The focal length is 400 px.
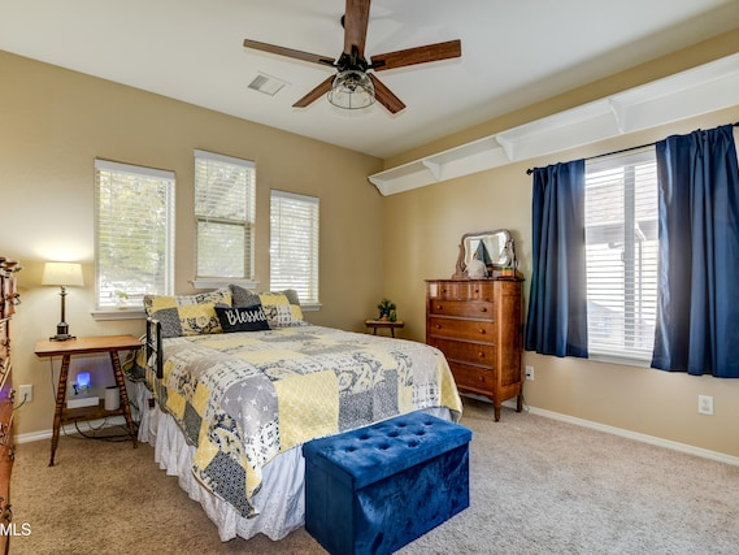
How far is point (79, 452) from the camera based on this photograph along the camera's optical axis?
9.06ft

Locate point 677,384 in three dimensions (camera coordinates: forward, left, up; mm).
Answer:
(3060, -2269, -788)

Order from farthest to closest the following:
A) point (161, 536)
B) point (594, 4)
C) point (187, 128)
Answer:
point (187, 128), point (594, 4), point (161, 536)

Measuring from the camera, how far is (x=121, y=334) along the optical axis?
341 centimetres

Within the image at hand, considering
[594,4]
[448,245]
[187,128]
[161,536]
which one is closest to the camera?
[161,536]

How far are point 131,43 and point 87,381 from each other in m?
2.61

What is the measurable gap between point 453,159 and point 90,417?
414 cm

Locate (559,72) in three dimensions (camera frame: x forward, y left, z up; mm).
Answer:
(3364, -1553, 1689)

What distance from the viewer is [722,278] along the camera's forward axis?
2.76 m

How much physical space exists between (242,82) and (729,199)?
376cm

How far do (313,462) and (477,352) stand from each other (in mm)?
2259

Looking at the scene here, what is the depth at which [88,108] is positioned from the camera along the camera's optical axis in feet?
10.7

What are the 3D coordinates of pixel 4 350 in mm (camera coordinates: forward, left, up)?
(1426, 1353, -269)

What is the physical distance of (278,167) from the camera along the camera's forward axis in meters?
4.45

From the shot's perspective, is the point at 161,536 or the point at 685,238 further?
the point at 685,238

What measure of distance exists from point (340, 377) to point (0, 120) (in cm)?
323

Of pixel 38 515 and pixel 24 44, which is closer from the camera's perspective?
pixel 38 515

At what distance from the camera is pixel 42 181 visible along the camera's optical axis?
307 cm

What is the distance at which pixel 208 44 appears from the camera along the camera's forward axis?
290 cm

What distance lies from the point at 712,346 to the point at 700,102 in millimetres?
1722

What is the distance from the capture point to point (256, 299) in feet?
12.1

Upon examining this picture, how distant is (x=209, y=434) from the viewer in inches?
72.1

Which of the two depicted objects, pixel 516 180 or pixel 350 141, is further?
pixel 350 141
